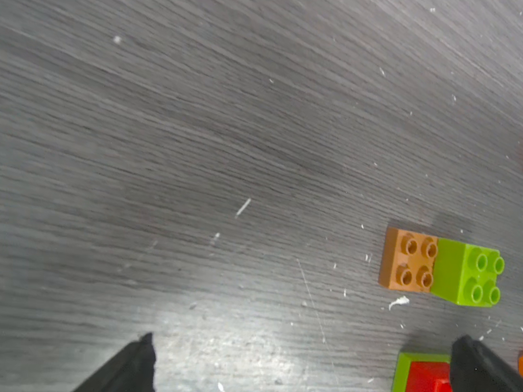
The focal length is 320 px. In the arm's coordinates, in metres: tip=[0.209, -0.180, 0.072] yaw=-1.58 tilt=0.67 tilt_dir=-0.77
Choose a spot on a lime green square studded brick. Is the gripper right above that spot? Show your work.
Lime green square studded brick: at (469, 266)
Where the gripper would land: (234, 296)
Offset right in the picture: about 0.126 m
Offset up in the picture: about 0.004 m
Picture right, in the arm's axes = (cos(yaw), sin(yaw)) = (cos(-1.58), sin(-1.58)) = (-0.009, -1.000)
Picture up, in the arm's axes = (-sin(yaw), cos(yaw)) = (1.000, -0.009)
Move = offset right * picture right + offset up * picture up = 0.126 * (-0.009, -1.000) + 0.004 * (1.000, -0.009) = (0.003, -0.126) m
Target = tip + move = (0.209, -0.180) + (0.003, -0.126) = (0.212, -0.306) m
Length of the move = sqrt(0.003^2 + (-0.126)^2) = 0.126 m
Lined up (within 0.02 m)? 0.126 >= 0.02, so no
